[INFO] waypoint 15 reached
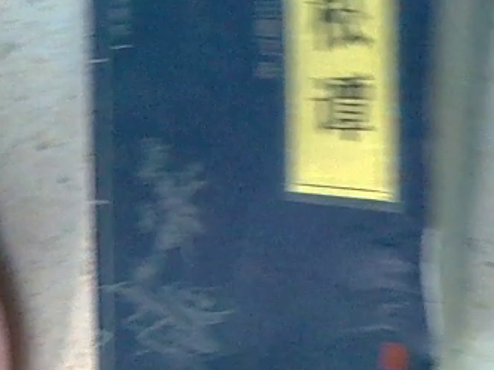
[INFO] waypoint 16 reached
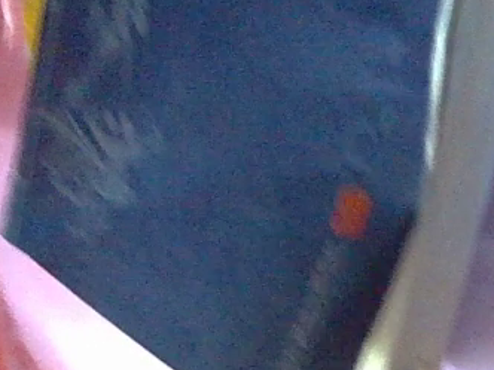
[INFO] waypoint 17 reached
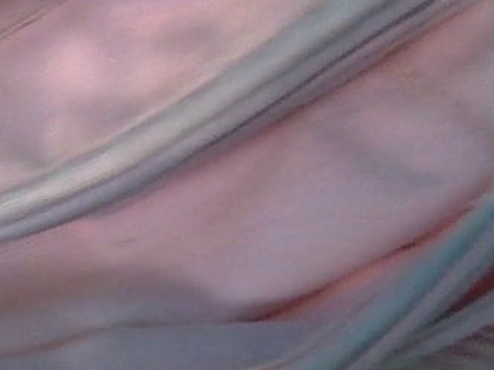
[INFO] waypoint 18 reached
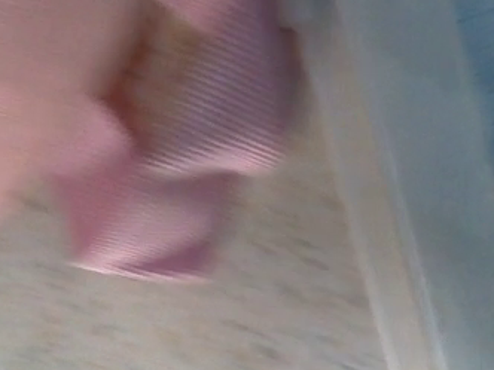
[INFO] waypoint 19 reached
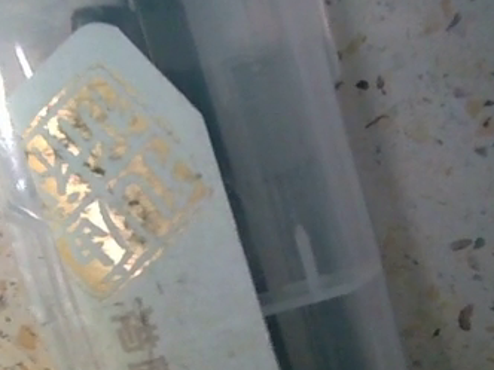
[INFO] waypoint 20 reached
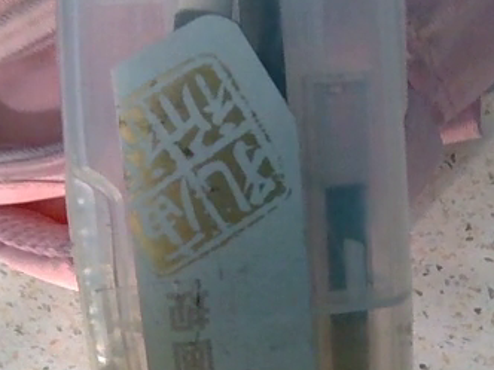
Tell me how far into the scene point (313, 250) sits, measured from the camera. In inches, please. The picture puts point (313, 250) at a depth of 3.0 inches.
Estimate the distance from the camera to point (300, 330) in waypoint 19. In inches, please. Measured from the camera, point (300, 330) in waypoint 19 is 3.0 inches away.
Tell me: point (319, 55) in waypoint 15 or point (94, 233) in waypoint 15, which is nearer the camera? Of point (319, 55) in waypoint 15 and point (94, 233) in waypoint 15, the lower depth value goes to point (319, 55) in waypoint 15.
